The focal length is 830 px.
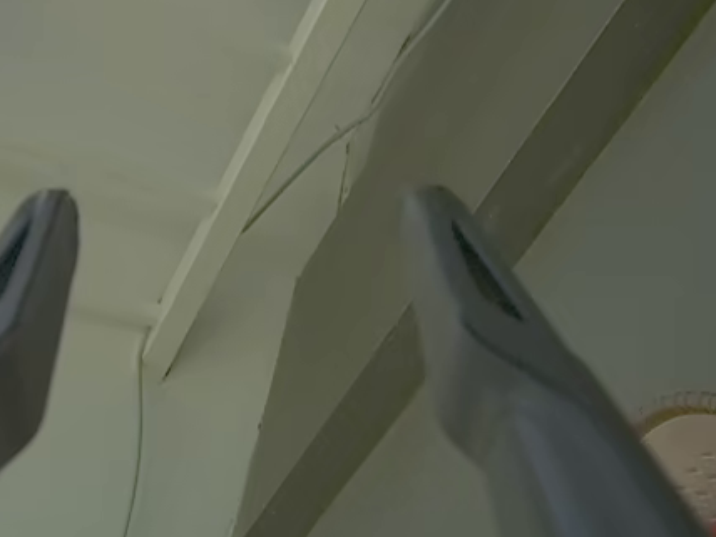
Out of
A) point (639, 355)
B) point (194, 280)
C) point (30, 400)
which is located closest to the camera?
point (30, 400)

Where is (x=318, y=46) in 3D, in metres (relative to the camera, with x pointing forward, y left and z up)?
(0.796, 0.037, 0.218)

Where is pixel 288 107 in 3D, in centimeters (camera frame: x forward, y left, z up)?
(83.8, 7.0, 16.5)

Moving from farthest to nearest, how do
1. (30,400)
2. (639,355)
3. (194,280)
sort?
1. (194,280)
2. (639,355)
3. (30,400)

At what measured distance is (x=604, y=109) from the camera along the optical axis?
75.4cm

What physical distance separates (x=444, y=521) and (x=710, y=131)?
442mm

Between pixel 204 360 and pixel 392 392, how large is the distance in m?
0.277

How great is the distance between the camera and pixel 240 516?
43.64 inches

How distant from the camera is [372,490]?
39.15 inches

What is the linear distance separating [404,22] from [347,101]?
12.8 centimetres

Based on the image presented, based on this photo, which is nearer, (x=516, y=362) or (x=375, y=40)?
(x=516, y=362)

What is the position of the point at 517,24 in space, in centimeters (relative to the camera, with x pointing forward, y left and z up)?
(82.3, -15.8, 24.1)

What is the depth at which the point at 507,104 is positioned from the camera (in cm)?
80.5

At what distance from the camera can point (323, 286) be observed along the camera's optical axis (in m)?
1.074

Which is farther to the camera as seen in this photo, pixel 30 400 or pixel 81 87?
pixel 81 87

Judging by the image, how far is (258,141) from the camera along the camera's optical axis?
86.0 cm

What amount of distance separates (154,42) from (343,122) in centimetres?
28.5

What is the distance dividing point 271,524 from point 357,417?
215mm

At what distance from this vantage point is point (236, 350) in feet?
3.658

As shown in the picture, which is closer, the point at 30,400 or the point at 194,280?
the point at 30,400

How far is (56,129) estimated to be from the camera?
99.9 cm

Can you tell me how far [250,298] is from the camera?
112.6cm

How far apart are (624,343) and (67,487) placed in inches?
26.37
